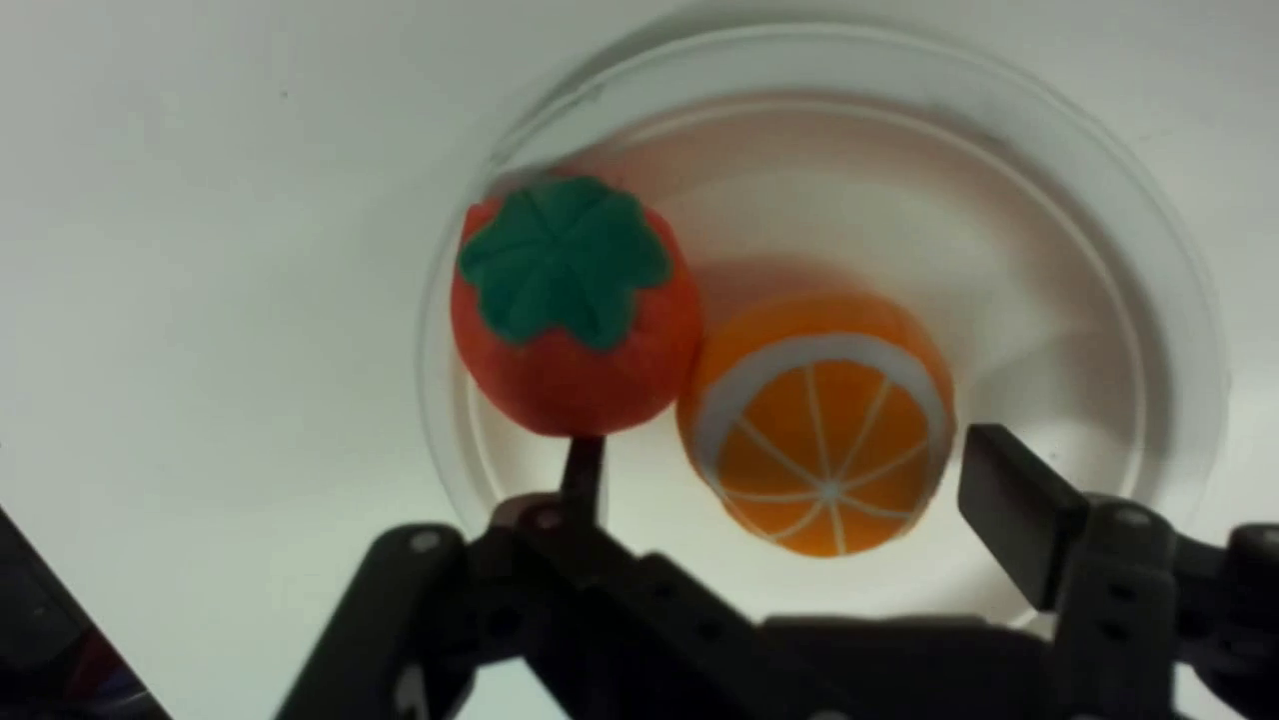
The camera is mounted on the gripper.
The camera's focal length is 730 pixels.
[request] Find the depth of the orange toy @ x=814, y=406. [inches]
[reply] 5.4 in
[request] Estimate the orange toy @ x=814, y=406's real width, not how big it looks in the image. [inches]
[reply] 2.1 in
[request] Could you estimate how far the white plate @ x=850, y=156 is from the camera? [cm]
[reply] 14.7 cm
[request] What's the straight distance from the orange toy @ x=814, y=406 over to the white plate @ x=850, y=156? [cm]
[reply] 5.1 cm
